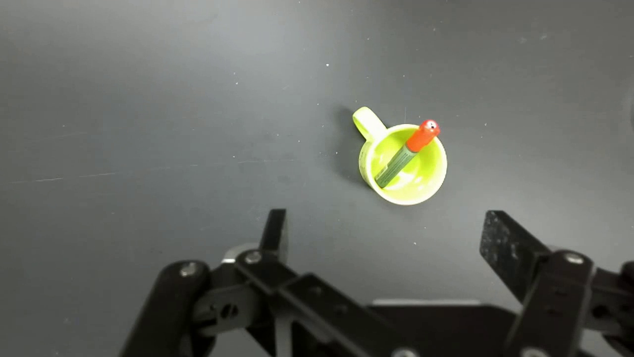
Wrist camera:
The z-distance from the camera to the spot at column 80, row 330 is 51.2cm.
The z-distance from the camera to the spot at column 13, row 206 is 49.6cm.
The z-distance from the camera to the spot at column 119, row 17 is 47.1cm.
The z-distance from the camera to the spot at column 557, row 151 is 48.4cm.
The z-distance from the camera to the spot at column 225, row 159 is 48.8cm.
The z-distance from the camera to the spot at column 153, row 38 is 47.4cm.
